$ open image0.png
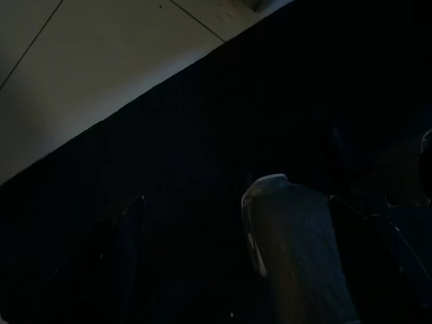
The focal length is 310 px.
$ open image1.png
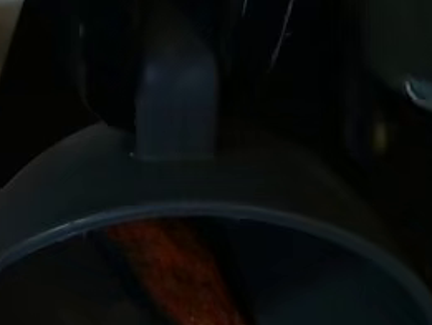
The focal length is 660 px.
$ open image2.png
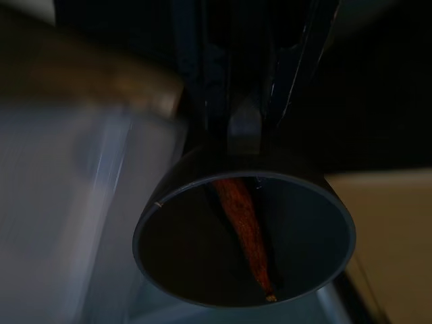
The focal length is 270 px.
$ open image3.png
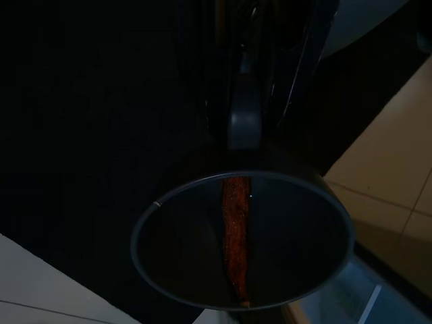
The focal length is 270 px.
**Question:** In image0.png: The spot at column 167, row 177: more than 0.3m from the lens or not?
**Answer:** yep

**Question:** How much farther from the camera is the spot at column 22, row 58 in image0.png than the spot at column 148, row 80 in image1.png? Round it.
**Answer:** 0.57m

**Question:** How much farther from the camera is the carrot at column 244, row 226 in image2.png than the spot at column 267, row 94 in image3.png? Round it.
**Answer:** 0.07m

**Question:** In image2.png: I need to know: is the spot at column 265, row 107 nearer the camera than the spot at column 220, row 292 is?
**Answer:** yep

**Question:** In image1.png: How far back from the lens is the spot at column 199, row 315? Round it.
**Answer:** 0.13m

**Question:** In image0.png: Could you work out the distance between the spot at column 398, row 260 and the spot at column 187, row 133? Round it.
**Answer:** 0.59m

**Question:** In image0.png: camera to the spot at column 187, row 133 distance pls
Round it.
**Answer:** 0.65m

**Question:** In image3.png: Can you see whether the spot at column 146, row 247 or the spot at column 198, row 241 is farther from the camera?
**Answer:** the spot at column 198, row 241

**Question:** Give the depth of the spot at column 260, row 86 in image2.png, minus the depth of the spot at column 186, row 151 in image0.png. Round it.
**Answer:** -0.57m

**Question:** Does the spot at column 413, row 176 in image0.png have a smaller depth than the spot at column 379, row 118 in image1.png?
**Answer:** yep

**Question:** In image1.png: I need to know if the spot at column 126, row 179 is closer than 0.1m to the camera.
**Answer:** yep

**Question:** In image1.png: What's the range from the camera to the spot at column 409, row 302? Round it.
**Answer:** 0.11m

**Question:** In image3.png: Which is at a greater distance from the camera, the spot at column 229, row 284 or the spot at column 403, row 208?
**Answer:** the spot at column 403, row 208

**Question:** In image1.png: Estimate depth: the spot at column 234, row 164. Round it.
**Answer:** 0.09m

